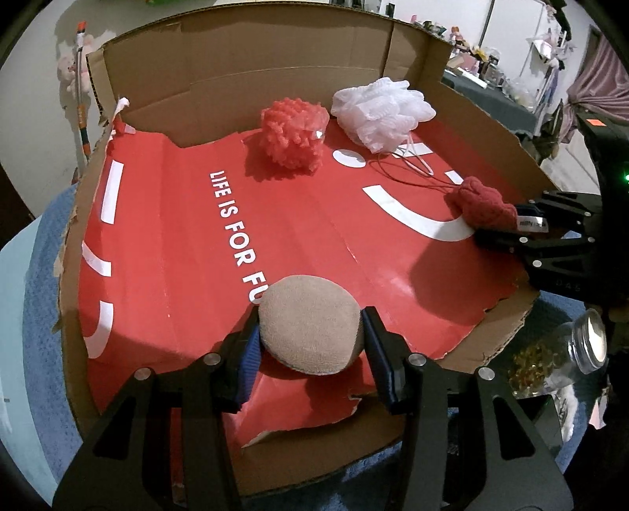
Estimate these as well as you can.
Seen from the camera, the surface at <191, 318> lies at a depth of 4 inches.
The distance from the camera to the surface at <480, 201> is 7 inches.
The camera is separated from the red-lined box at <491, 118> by 7 inches.
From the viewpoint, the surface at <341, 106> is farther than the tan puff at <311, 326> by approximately 4 inches.
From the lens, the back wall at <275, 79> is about 7 inches away.
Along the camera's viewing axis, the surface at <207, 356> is 3 inches out.
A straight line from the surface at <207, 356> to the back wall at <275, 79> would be 9 inches long.
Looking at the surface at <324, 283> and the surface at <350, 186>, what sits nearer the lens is the surface at <324, 283>.
